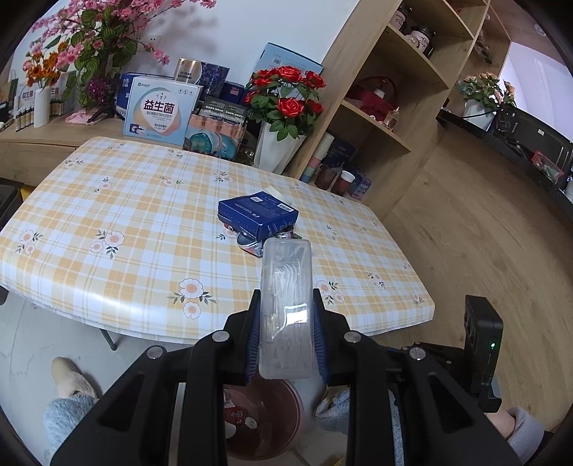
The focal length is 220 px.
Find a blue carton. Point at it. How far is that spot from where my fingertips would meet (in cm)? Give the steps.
Where the fingertips would meet: pixel (284, 295), depth ≈ 13.1 cm
Blue carton: pixel (259, 215), depth ≈ 43.1 cm
Ahead = object depth − fingertip depth = 43.1 − 13.1 = 30.0 cm
Right of the fingertips ≈ -4.9 cm
Down from the fingertips ≈ -7.8 cm
Distance = √(ahead² + right² + down²) = √(30.0² + (-4.9)² + (-7.8)²) = 31.4 cm
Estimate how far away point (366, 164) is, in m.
1.06
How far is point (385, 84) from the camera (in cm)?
78.5
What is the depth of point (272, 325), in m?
0.11
